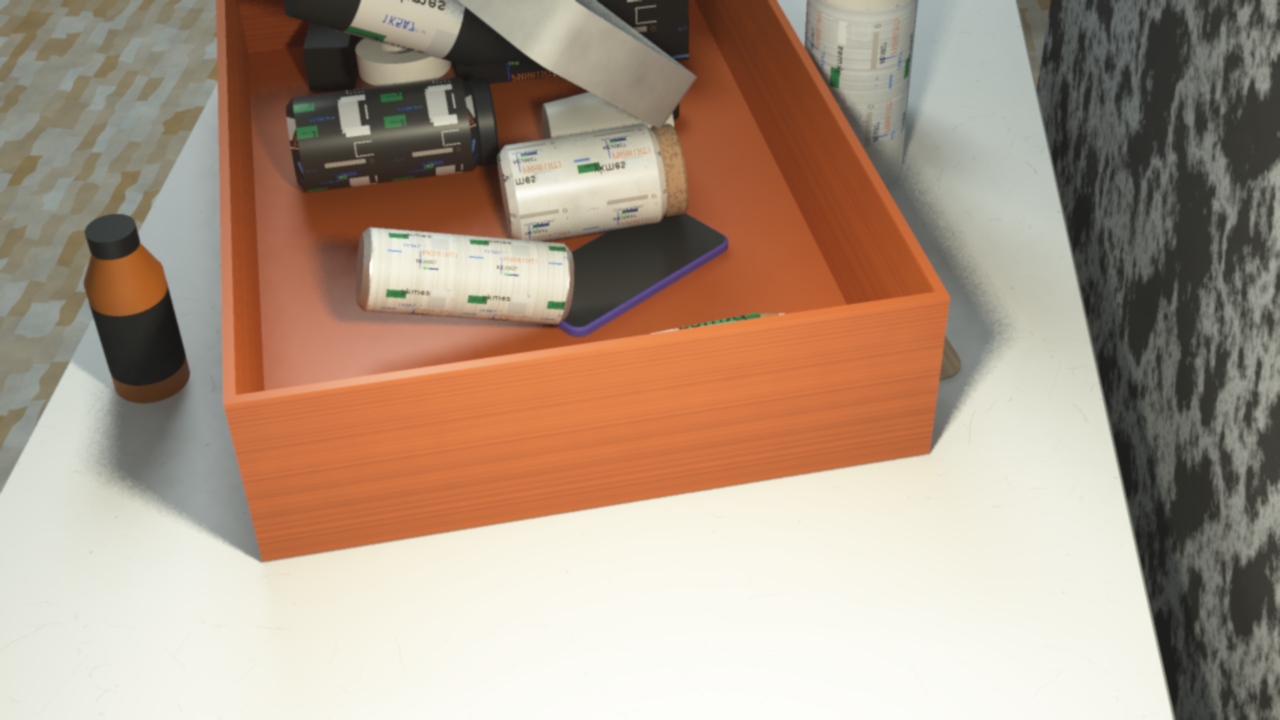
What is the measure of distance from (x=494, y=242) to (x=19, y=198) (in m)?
1.835

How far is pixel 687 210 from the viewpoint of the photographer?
1.180m

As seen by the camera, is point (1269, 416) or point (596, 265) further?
point (596, 265)

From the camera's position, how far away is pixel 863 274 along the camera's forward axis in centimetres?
104.4

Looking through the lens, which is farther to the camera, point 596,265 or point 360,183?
point 360,183

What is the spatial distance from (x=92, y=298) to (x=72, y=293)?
1.524m

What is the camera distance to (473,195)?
1201 mm

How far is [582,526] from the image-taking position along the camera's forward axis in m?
0.945

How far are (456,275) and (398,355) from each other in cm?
8.0

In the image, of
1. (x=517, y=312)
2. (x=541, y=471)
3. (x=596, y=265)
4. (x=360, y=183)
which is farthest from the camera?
(x=360, y=183)

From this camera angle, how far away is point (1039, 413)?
1.012 m

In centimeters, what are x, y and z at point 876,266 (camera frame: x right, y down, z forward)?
(14.8, -5.8, 101.3)

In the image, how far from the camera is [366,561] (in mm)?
927

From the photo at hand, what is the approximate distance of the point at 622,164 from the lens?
3.622ft

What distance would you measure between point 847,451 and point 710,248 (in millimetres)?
222

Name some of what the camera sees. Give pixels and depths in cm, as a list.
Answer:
- bottle (133, 313): 99.1 cm

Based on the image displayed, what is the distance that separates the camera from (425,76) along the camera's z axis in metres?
1.214

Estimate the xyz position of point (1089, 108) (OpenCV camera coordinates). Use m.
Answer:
(0.374, -0.209, 1.349)
